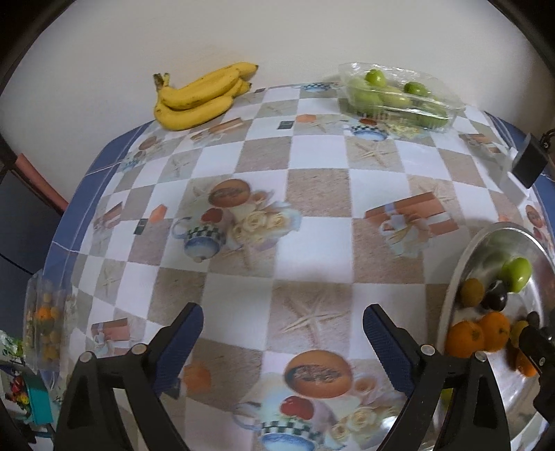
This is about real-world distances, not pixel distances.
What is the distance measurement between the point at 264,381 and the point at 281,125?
30.0 cm

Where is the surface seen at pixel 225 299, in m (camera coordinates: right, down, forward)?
(-0.049, 0.048, 0.178)

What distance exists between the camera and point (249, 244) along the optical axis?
0.197m

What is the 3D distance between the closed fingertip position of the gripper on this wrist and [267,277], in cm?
5.1

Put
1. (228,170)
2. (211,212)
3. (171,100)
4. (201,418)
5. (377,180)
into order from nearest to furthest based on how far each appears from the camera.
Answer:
1. (201,418)
2. (377,180)
3. (211,212)
4. (228,170)
5. (171,100)

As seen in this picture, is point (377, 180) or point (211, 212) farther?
point (211, 212)

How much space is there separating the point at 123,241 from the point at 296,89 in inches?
15.15

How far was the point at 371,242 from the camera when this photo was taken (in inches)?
6.85

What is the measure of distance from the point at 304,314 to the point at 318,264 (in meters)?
0.043

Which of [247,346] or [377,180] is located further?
[377,180]

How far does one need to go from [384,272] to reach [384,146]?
0.158 m

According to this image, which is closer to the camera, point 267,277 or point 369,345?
point 369,345

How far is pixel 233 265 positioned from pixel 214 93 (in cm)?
30.0

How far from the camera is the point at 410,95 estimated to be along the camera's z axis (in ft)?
0.605

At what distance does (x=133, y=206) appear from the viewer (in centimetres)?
26.2

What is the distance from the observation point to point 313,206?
0.200 metres

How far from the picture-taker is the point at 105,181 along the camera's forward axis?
0.334 metres

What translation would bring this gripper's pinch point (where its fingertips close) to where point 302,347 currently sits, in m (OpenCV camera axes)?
(0.017, 0.044, 0.019)

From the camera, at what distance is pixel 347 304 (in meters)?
0.158

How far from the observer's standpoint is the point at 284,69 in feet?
1.011

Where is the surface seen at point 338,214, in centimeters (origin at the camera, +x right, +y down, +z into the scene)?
(5.3, -2.8, 19.1)

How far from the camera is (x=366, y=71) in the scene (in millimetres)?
247

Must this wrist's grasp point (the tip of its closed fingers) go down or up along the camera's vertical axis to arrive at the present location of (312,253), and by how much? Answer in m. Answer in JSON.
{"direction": "up", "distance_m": 0.027}

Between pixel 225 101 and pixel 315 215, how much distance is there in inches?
10.90

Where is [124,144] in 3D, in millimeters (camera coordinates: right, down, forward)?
(-403, -255, 392)

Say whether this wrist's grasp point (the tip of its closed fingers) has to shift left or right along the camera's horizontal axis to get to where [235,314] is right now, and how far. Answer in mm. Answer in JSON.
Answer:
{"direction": "left", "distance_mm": 38}

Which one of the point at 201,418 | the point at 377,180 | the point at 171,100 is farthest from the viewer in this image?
the point at 171,100
